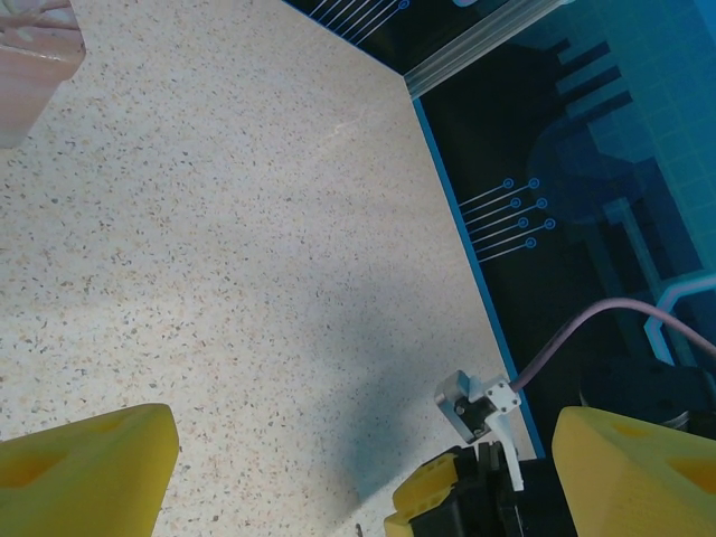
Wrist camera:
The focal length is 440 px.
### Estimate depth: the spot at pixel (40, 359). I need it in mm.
The distance between the lens and the spot at pixel (40, 359) is 224 millimetres.

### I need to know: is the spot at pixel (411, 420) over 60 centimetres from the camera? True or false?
false

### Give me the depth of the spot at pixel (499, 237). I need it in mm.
Looking through the camera, the spot at pixel (499, 237) is about 768 millimetres away.

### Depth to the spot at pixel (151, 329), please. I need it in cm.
The spot at pixel (151, 329) is at a depth of 27.6 centimetres.

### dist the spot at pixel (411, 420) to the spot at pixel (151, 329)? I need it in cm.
The direct distance between the spot at pixel (411, 420) and the spot at pixel (151, 329) works out to 28.6 centimetres.

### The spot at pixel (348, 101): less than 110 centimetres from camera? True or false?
true

